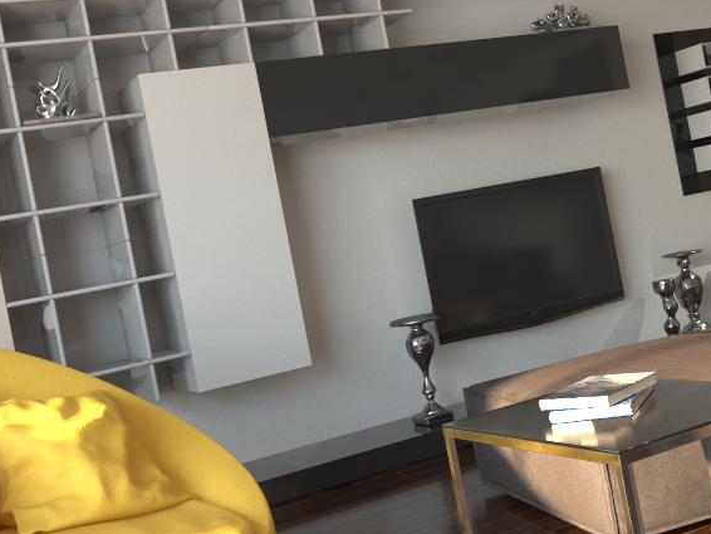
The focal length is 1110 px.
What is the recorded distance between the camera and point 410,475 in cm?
448

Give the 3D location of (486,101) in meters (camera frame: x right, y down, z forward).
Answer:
(0.61, -0.76, 5.04)

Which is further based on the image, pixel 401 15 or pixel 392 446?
pixel 401 15

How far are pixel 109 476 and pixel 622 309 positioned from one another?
3.70m

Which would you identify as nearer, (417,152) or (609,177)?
(417,152)

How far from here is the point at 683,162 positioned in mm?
5972

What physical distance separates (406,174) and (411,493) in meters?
1.70

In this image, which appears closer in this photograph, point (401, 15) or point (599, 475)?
point (599, 475)

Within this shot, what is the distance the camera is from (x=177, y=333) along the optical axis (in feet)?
14.9

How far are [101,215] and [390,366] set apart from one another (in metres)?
1.49

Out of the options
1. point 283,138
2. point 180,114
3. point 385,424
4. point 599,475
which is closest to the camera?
point 599,475

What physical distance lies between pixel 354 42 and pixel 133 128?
1148 millimetres

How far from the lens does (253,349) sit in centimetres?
453

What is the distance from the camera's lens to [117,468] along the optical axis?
2.68 meters

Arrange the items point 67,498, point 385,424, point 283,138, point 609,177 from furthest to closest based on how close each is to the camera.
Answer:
point 609,177, point 385,424, point 283,138, point 67,498

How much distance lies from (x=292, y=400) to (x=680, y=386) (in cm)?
295

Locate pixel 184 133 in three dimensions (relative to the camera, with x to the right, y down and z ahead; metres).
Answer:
(-0.68, -0.53, 4.46)

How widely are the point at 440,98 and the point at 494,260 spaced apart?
2.82 ft

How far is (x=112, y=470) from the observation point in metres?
2.67

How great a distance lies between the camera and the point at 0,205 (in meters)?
4.51

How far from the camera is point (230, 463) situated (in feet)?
9.75

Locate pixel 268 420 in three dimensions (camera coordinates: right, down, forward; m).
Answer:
(-0.38, 0.68, 4.94)

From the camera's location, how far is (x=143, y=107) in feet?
14.5
